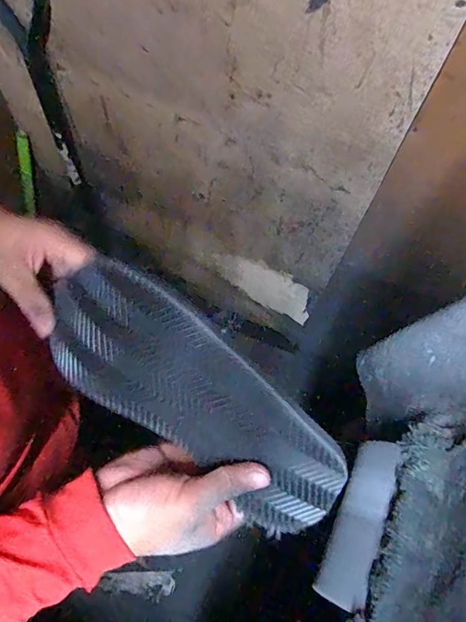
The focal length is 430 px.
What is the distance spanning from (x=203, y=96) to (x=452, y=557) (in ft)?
2.21

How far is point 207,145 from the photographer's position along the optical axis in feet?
2.54

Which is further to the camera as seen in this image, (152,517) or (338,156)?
(338,156)

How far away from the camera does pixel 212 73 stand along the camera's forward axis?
0.64 meters

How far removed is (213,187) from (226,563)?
2.729 feet

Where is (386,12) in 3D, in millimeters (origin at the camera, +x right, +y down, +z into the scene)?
(175, -340, 487)

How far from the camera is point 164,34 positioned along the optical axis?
61.1 cm

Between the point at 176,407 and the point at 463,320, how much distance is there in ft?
0.70

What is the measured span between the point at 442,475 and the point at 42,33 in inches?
31.93

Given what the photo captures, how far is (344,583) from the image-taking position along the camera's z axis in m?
0.26

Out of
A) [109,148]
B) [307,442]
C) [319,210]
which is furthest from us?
[109,148]

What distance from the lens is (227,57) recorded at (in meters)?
0.60

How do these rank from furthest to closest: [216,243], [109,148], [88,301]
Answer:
[216,243] → [109,148] → [88,301]

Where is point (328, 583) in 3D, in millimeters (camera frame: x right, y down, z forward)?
(59, 168, 264)

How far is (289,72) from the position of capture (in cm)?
58.7

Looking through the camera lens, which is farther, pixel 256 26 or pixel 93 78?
pixel 93 78

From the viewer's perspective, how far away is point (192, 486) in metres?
0.29

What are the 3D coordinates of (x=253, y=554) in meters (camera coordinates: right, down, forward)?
(0.047, 0.566, 0.995)

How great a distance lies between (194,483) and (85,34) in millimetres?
684

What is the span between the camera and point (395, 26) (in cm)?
49.7

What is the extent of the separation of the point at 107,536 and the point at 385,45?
0.59 metres

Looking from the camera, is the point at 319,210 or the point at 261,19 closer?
the point at 261,19

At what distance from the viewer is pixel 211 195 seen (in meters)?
0.90
